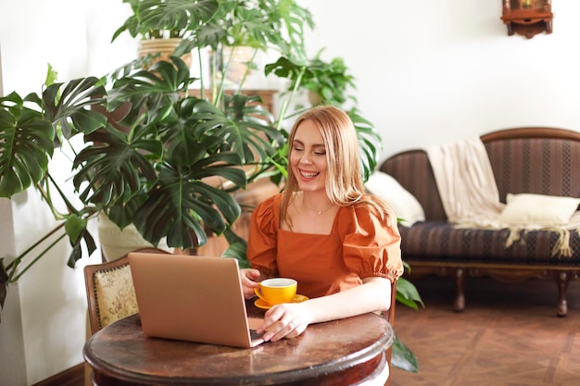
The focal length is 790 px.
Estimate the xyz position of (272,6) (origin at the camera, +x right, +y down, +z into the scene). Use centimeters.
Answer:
(-8, -84, 356)

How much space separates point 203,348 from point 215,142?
136 cm

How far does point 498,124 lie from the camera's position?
5273mm

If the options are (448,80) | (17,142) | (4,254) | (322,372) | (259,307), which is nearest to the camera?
(322,372)

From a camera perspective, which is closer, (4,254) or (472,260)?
(4,254)

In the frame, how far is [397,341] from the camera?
3.18m

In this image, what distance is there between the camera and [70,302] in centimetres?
339

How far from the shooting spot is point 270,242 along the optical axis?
7.36 feet

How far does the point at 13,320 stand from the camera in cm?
314

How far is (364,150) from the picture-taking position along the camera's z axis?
321cm

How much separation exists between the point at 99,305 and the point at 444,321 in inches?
95.3

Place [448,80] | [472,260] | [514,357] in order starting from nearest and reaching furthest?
[514,357]
[472,260]
[448,80]

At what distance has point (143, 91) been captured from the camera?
2934 millimetres

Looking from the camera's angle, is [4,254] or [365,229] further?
[4,254]

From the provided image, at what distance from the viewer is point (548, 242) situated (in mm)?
4355

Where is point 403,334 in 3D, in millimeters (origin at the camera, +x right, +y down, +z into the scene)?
(601, 751, 4188)

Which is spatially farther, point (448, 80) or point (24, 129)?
point (448, 80)

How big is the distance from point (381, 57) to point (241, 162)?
2961 millimetres

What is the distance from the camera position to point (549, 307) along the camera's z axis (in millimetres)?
4609

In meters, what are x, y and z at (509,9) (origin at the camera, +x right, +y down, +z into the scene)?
(1.41, -1.18, 5.07)

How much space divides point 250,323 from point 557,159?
3595 mm

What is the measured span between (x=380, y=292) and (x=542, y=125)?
354 centimetres

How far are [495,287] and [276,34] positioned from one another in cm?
255
